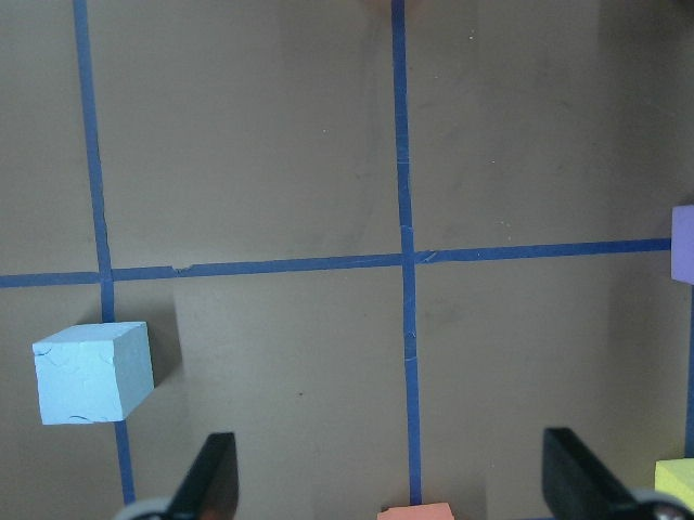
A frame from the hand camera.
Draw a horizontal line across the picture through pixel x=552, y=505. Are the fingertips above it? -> Yes.
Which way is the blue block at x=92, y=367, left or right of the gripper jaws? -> It's left for the blue block at x=92, y=367.
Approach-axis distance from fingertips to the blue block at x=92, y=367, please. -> Still 18.7 centimeters.
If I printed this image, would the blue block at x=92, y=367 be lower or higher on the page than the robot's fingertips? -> In the image, the blue block at x=92, y=367 appears higher than the robot's fingertips.
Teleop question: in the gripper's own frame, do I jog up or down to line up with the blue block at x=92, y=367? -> It's down.
